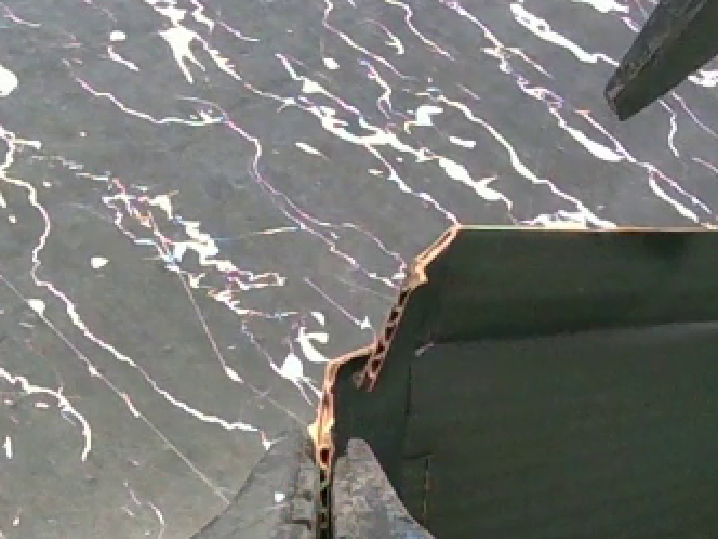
Depth comparison between the point at (x=373, y=191) and the point at (x=251, y=351): which is farther? Answer in JSON.
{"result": "point at (x=373, y=191)"}

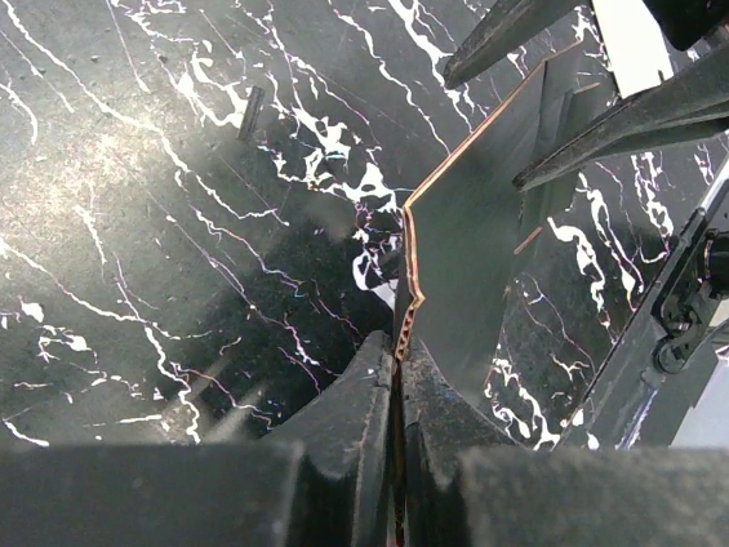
Depth comparison between the point at (x=360, y=87) and the point at (x=554, y=320): which is farther? Answer in JSON.
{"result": "point at (x=554, y=320)"}

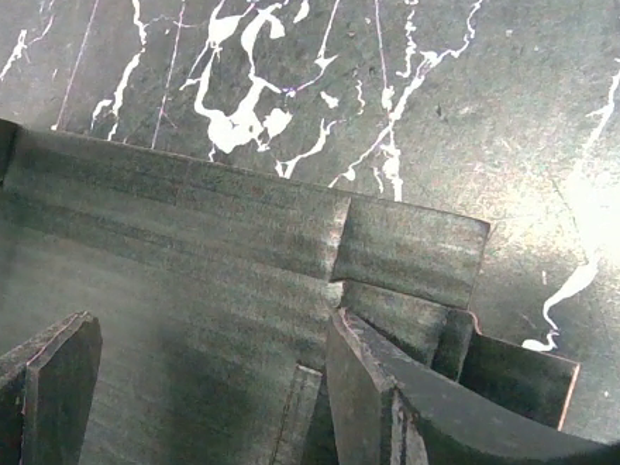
Depth comparison between the point at (x=92, y=228) and the point at (x=413, y=262): which is farther? Answer in JSON.
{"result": "point at (x=92, y=228)"}

